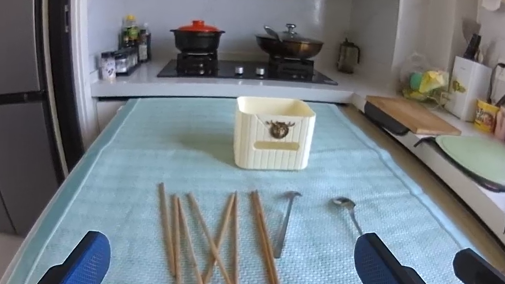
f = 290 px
Prompt: Moving sideways, through which edge could the wooden board located at 410,114 leave the frame only after the longer trip: right or left?
(a) right (b) left
Response: (b) left

Prompt: If this image were projected onto a see-through screen, is the wooden board located at 410,114 on the right or left for viewers behind the screen?
(a) left (b) right
Response: (a) left

